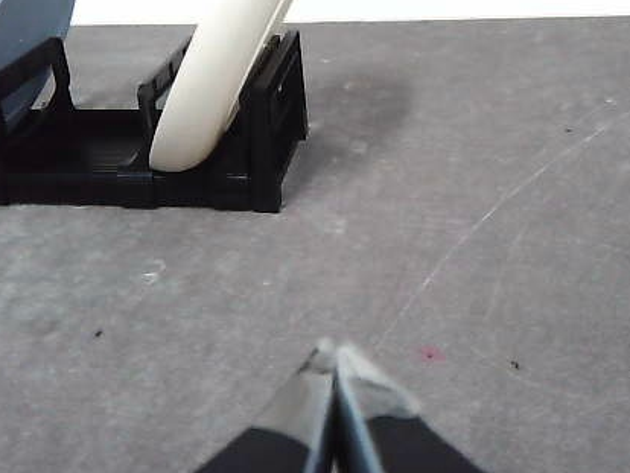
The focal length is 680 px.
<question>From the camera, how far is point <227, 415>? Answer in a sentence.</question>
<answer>Its depth is about 28.7 centimetres.</answer>
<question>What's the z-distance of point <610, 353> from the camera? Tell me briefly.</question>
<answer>About 30.0 centimetres.</answer>
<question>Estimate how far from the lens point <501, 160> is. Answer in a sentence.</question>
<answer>That's 45.6 centimetres.</answer>
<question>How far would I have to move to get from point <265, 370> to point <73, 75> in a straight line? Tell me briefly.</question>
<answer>Roughly 45.7 centimetres in a straight line.</answer>
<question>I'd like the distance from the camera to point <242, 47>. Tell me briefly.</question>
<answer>Roughly 34.2 centimetres.</answer>
